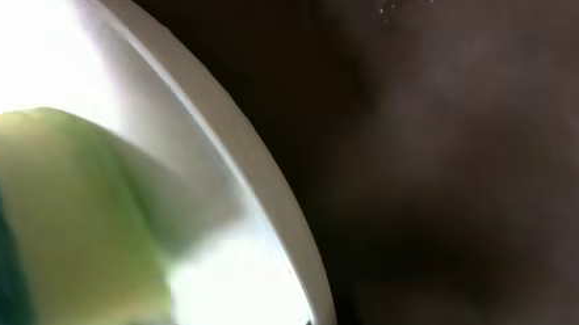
- What distance separates the point at column 410, row 140 from the camera?
- 7.6 cm.
- Please determine how far apart the point at column 229, row 43 and the point at column 364, row 294 are.
- 6.0 cm.
- Tell me the distance from the camera to the point at column 268, row 305.
- 10.1 cm.
- Say the depth of the point at column 243, row 147.
- 8.2 cm.
- How long would a straight line from the point at column 268, row 305 to the point at column 527, row 88 be?
- 7.3 cm.
- Give me the range from the camera to the point at column 527, row 88.
- 6.3 cm.
- how far apart the point at column 410, row 140 and the point at column 243, row 147
- 3.1 cm.
- How far does the point at column 154, row 129 lie from the point of view of this shot?
- 10.0 cm.
